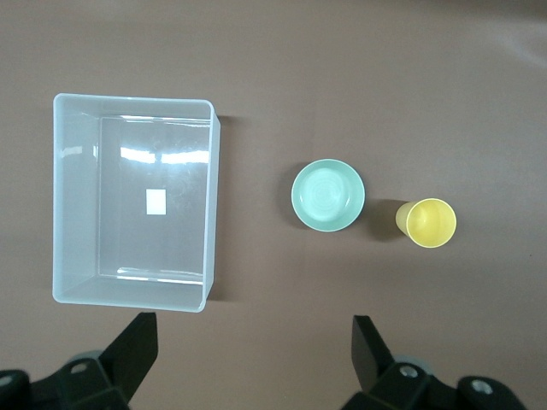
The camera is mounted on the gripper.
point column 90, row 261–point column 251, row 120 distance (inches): 15.3
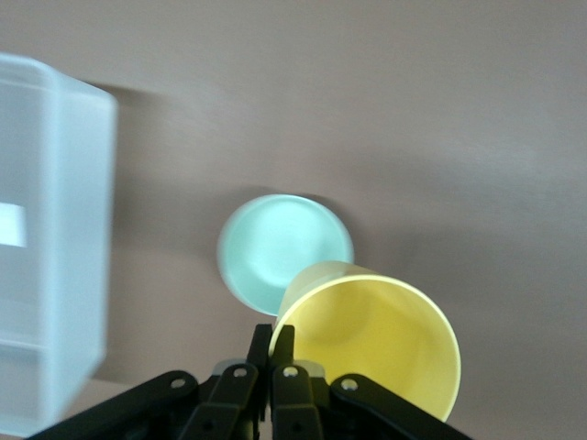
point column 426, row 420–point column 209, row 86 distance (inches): 13.0
